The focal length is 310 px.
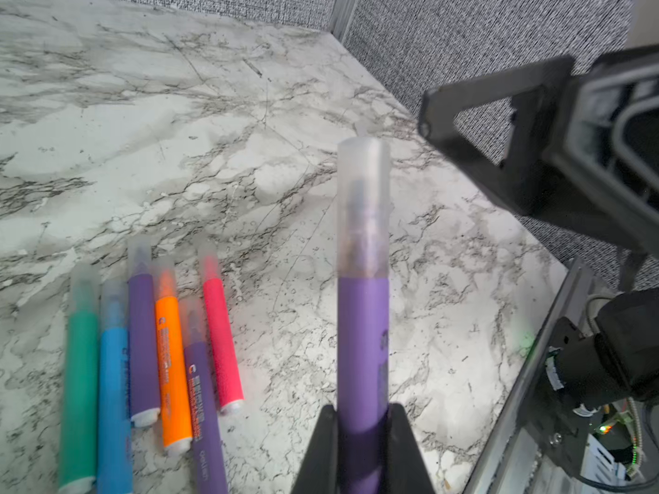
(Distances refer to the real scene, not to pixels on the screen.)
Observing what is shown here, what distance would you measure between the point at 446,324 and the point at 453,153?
0.27 metres

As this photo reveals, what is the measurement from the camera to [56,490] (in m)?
0.18

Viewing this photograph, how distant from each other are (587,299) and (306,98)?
55.4cm

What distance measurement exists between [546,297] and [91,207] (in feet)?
1.82

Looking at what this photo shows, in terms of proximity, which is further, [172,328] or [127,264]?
[127,264]

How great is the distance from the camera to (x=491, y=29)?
54.3cm

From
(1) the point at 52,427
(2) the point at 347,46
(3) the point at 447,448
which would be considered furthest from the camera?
(2) the point at 347,46

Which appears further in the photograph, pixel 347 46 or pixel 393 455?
pixel 347 46

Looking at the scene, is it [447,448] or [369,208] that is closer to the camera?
[369,208]

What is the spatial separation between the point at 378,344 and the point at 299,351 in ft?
0.65

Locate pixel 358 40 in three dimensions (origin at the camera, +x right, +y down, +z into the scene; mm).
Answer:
(75, -469, 746)

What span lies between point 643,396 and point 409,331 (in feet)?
0.72

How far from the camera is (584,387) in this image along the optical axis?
0.31 m

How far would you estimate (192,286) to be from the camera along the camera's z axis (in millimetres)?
269

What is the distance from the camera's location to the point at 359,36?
74.3cm

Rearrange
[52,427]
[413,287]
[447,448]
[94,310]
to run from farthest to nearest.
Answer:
[413,287] > [447,448] > [94,310] > [52,427]

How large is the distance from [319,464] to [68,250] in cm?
26.7

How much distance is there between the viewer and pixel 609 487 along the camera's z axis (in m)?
0.25

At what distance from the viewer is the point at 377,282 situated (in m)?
0.08

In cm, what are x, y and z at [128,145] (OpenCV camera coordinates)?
(-19.6, -9.4, 32.8)

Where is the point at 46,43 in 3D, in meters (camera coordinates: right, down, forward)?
(-0.305, -0.208, 0.368)

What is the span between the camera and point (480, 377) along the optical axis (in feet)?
1.04

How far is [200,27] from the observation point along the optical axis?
1.691ft
